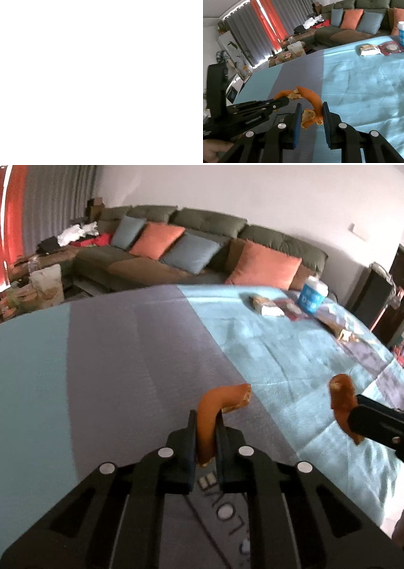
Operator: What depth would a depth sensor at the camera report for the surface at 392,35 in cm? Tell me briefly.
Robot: About 25 cm from the camera.
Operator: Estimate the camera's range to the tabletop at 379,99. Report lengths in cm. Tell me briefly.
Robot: Close to 15 cm.
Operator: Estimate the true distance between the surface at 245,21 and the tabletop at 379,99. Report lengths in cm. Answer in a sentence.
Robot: They're about 401 cm apart.
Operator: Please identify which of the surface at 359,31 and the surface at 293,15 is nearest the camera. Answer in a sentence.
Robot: The surface at 359,31 is closer.
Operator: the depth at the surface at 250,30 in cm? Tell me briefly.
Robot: Maybe 303 cm.
